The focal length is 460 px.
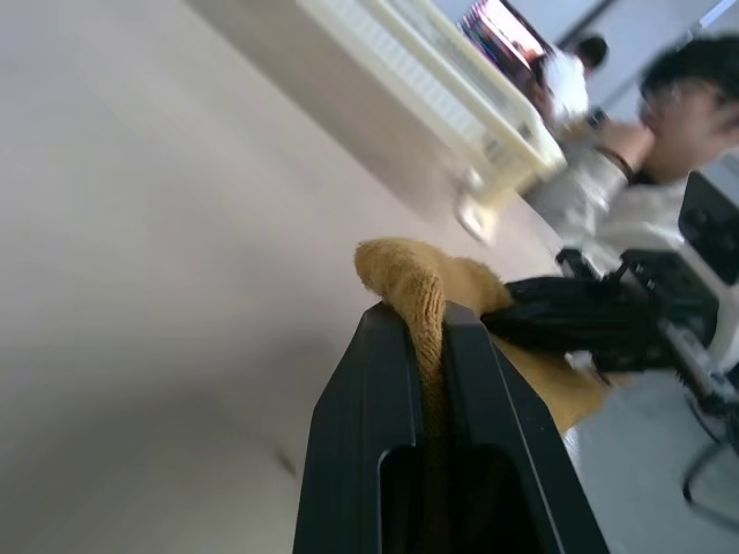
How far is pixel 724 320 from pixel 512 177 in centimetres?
25.0

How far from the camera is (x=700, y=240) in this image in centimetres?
19.3

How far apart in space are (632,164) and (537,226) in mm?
370

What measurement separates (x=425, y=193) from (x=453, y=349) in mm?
359

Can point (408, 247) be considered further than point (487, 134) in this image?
No

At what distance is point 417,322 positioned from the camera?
0.240 ft

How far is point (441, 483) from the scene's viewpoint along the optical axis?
0.212ft

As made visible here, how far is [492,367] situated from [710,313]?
0.556 feet

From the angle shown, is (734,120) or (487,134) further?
(734,120)

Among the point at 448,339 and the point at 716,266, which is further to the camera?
the point at 716,266

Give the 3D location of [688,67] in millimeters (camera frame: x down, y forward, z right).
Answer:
(-394, 832, 593)

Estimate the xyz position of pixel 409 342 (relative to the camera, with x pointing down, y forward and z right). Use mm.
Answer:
(10, 73, 6)

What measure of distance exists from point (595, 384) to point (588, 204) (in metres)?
0.668

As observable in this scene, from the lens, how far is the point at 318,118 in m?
0.362

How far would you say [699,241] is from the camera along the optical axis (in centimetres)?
19.4

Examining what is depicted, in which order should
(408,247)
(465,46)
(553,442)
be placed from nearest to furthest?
(553,442) → (408,247) → (465,46)

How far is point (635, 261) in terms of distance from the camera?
20.3cm

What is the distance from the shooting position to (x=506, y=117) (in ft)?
1.168

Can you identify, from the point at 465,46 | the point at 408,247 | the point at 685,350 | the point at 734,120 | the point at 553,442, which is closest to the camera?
the point at 553,442

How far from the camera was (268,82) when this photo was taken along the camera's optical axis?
0.345 m

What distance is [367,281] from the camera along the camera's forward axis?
9.5cm

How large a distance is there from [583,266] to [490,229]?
0.234m

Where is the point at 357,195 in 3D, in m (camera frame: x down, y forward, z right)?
(-0.060, 0.330, -0.009)
